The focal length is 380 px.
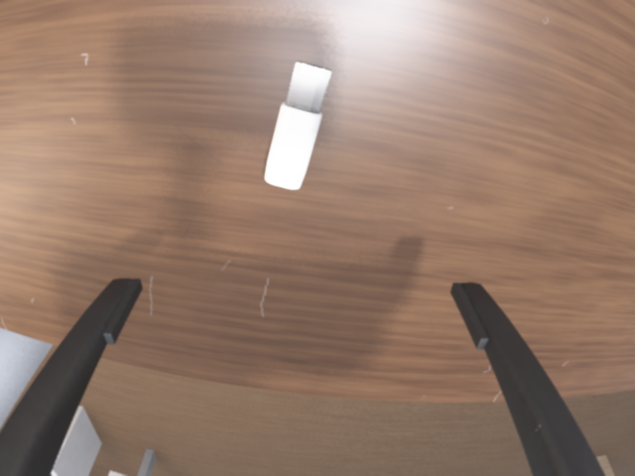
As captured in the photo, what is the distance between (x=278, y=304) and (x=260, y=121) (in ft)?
0.276

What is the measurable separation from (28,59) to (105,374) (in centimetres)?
150.1

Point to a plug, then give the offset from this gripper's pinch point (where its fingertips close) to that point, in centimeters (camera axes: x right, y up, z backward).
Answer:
[297,126], offset (0.0, 5.1, -1.0)

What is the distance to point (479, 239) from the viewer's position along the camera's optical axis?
155 mm

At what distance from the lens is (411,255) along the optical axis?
15.9 centimetres

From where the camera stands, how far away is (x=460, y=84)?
0.404 ft

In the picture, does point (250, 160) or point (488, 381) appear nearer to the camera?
point (250, 160)

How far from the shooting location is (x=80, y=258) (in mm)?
161

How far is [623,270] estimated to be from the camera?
0.165 metres

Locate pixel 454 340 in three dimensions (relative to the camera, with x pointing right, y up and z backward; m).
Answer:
(0.072, -0.053, -0.186)

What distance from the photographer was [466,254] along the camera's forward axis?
15.9 centimetres

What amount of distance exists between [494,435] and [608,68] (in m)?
1.834

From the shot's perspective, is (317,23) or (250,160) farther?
(250,160)

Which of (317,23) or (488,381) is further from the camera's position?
(488,381)

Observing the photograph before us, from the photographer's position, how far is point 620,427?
161.4cm

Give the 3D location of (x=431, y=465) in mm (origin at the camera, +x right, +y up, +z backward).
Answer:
(587, -1125, -1606)

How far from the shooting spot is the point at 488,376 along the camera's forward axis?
0.663 ft

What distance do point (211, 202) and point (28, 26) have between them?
0.367 ft
